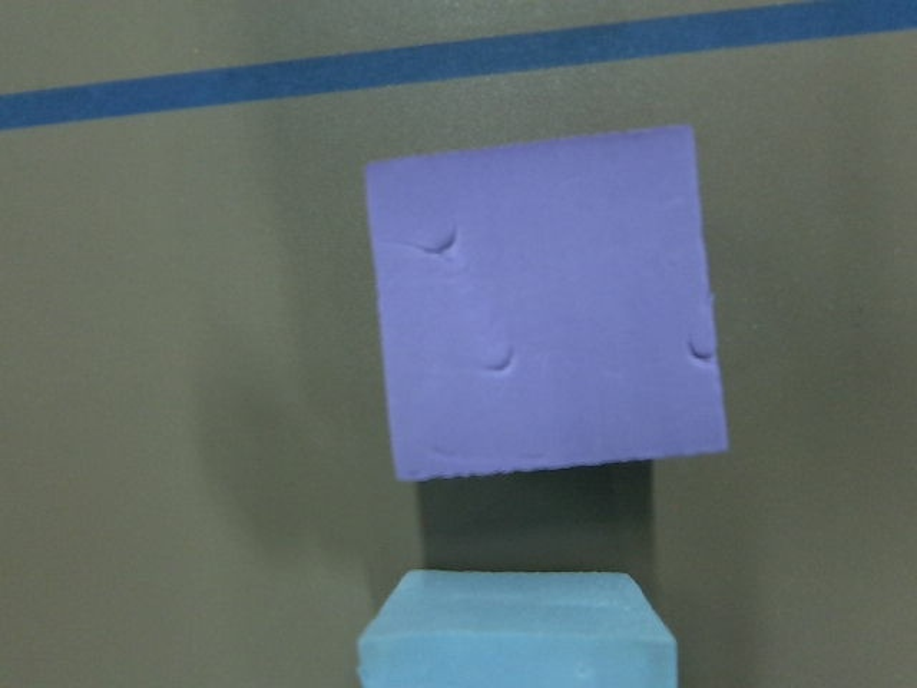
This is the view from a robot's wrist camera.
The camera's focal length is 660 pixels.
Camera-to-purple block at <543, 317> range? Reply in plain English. The purple block at <543, 317> sits 120 mm from the camera.
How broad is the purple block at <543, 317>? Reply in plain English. The estimated width of the purple block at <543, 317> is 60 mm.
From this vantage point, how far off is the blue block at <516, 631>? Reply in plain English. From the viewpoint of this photo, the blue block at <516, 631> is 130 mm away.
